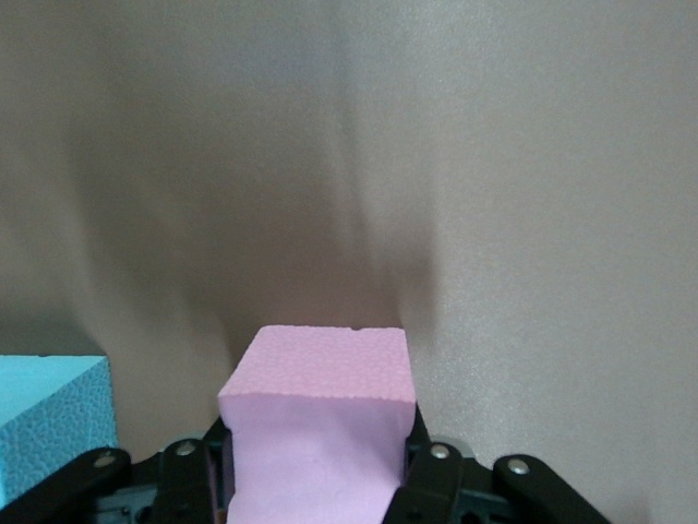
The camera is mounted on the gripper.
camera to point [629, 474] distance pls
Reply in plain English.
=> The range from the camera to point [629, 474] is 18.4 cm.
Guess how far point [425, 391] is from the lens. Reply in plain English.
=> Point [425, 391] sits 18.2 cm from the camera.
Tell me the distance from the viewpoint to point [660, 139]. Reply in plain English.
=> Point [660, 139] sits 16.0 cm from the camera.
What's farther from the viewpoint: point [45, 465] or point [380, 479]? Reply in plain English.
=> Depth comparison of point [45, 465] and point [380, 479]: the farther is point [45, 465].
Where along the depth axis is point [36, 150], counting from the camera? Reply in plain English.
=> Point [36, 150] sits 17.0 cm from the camera.
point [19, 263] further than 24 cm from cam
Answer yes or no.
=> No
